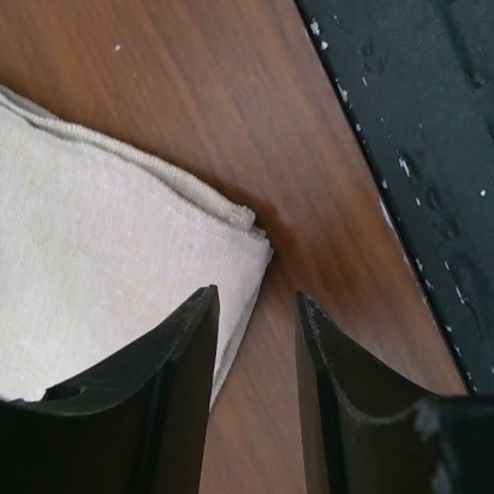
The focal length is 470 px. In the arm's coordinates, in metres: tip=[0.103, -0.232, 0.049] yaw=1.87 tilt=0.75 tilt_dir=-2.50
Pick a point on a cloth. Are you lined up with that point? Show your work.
Cloth: at (48, 240)
Spot straight below the gripper: (287, 273)
Error right in the image ≈ -0.105 m
Error up in the image ≈ 0.008 m
Image right, in the arm's axes = (cos(yaw), sin(yaw)) = (cos(1.87), sin(1.87)) = (-0.295, 0.956)
Image up, in the arm's axes = (-sin(yaw), cos(yaw)) = (-0.956, -0.295)
Move = error right × image right + error up × image up = -0.105 × (-0.295, 0.956) + 0.008 × (-0.956, -0.295) = (0.023, -0.103) m
Goal = tip + move = (0.103, -0.232) + (0.023, -0.103) = (0.126, -0.335) m
Length of the move = √(0.023² + (-0.103)²) = 0.106 m
Lined up (within 0.02 m)? 0.106 ≥ 0.02, so no
